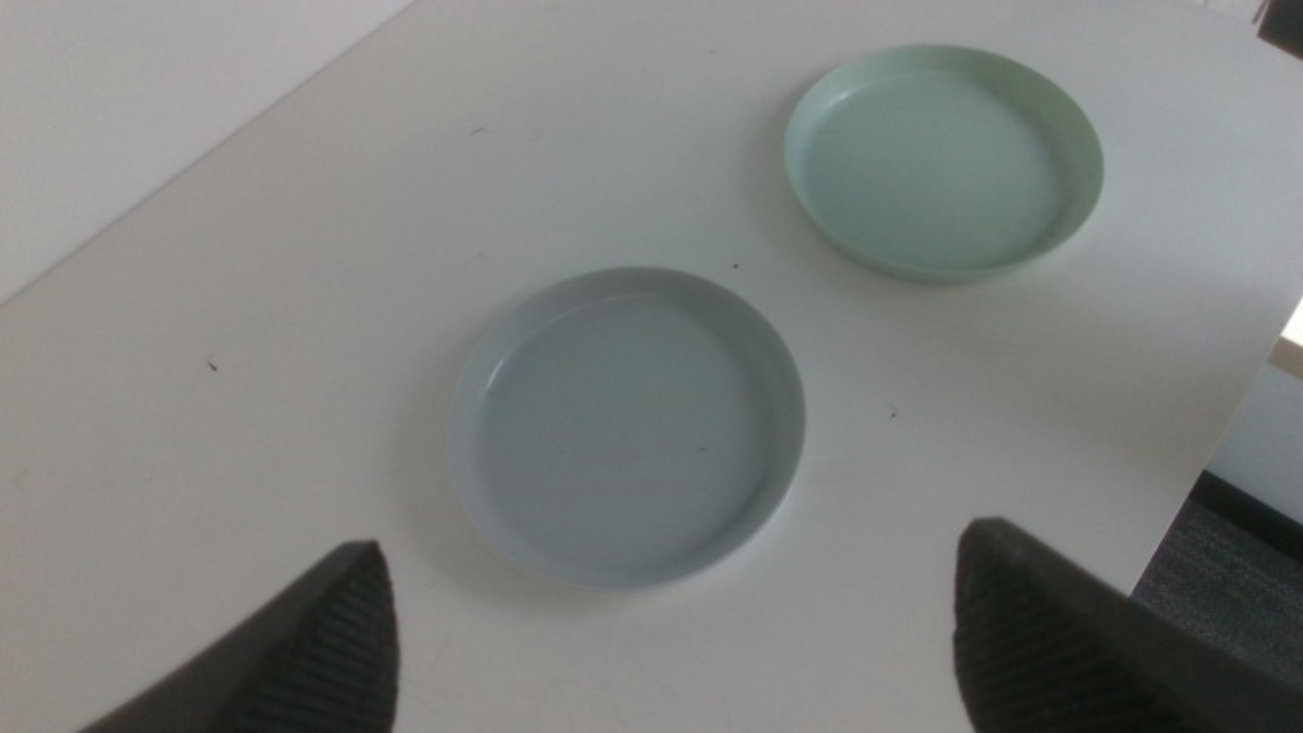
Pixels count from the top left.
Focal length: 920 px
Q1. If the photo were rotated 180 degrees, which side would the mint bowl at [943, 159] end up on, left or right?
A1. left

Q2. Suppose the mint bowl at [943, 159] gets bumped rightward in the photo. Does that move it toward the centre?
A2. no

